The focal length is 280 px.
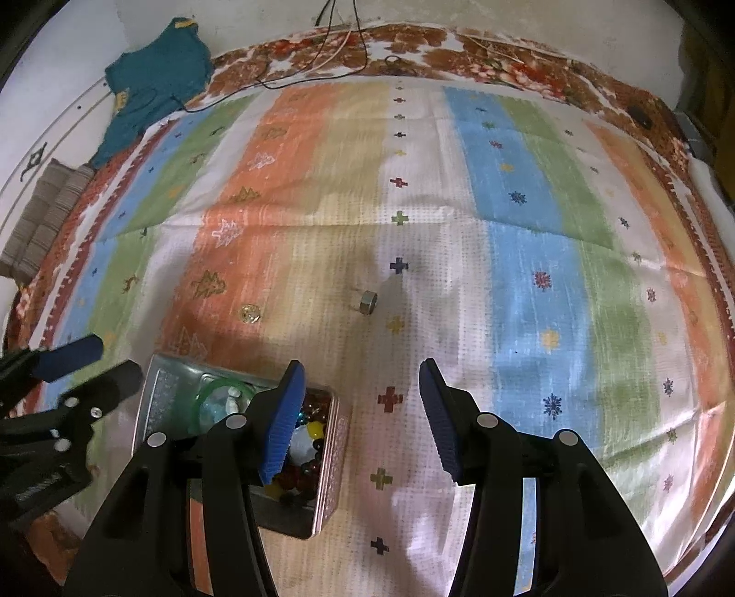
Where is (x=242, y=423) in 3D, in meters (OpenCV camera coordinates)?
(-0.038, 0.037, 0.074)

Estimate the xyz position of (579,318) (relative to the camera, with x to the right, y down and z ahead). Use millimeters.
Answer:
(204, 18, 215)

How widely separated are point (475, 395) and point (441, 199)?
0.198m

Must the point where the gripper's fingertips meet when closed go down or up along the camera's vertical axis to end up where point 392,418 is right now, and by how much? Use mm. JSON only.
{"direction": "down", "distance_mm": 47}

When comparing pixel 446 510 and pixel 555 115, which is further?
pixel 555 115

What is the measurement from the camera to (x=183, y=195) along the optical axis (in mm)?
326

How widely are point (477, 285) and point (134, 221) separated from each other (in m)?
0.478

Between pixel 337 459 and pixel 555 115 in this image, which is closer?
pixel 337 459

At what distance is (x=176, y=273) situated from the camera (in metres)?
0.263

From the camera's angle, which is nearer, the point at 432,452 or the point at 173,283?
the point at 432,452

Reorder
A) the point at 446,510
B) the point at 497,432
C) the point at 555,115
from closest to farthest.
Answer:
the point at 497,432 < the point at 446,510 < the point at 555,115

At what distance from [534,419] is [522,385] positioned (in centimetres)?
3.0

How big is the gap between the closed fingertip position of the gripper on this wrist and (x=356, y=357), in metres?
0.091

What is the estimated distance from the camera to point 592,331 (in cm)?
20.9

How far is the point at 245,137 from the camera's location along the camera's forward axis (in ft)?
1.224

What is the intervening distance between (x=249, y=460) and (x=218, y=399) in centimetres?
17.1

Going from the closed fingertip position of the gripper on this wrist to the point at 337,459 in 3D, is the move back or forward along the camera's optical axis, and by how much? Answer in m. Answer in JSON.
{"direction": "forward", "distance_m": 0.023}

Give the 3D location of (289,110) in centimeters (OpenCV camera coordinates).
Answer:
(-13.5, -33.0, 39.9)

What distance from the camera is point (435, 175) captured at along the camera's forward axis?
0.300 metres

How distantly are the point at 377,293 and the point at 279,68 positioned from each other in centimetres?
69.4

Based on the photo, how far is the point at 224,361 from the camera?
225 mm

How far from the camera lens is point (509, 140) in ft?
1.110

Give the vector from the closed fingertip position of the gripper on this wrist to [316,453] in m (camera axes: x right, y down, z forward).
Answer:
(-0.038, 0.076, 0.055)

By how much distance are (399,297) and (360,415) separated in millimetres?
101

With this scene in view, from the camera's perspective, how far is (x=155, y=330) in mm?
231

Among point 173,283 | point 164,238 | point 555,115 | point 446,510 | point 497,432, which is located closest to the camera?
point 497,432

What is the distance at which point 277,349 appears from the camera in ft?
0.746
